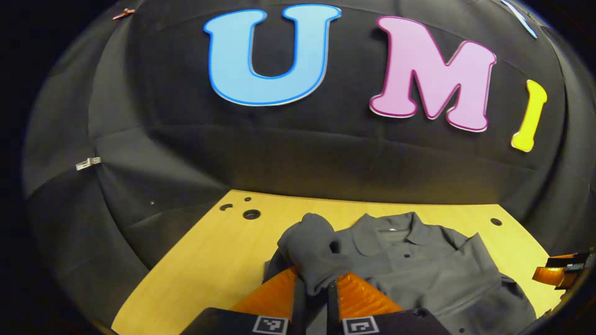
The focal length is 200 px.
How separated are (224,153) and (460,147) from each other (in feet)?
2.232

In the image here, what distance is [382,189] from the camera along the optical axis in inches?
21.46

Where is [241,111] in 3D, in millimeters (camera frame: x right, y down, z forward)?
(-146, -161, 477)

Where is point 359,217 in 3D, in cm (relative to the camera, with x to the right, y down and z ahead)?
(16.9, 15.6, 51.3)

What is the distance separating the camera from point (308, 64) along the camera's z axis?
15.40 inches

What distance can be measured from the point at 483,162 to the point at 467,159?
75mm

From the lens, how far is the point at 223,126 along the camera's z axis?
51.0cm

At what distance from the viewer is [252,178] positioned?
618 millimetres

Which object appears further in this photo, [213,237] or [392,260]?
[213,237]

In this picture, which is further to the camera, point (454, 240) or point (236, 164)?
point (236, 164)

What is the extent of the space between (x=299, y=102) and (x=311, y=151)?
0.149m

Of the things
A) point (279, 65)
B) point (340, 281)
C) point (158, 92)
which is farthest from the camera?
point (158, 92)

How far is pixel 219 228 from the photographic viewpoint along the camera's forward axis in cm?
47.2

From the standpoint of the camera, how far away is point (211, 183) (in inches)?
26.20

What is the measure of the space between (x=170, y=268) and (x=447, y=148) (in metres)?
0.773

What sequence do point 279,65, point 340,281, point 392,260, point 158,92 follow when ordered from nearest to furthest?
point 340,281 < point 392,260 < point 279,65 < point 158,92

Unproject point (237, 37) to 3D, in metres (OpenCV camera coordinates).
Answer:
(-0.156, -0.361, 0.372)

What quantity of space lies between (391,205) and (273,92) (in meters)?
0.502

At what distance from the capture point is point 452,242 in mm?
355

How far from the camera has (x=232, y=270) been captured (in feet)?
1.109

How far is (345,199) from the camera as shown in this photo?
595 millimetres

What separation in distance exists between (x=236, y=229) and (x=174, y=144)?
37.5 cm

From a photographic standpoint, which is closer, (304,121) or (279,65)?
(279,65)
